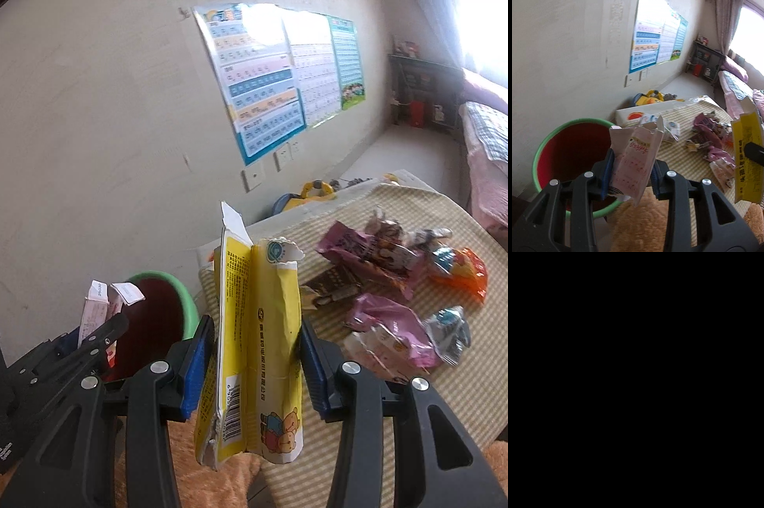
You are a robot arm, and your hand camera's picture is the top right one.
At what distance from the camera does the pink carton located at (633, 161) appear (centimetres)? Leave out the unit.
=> 8.6
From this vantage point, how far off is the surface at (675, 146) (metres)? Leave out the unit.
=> 0.324
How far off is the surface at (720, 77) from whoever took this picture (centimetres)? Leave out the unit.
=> 142.6
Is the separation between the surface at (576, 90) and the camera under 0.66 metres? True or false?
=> True.
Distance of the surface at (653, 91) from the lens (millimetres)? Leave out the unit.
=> 942
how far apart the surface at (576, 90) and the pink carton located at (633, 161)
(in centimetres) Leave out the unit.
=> 49.3
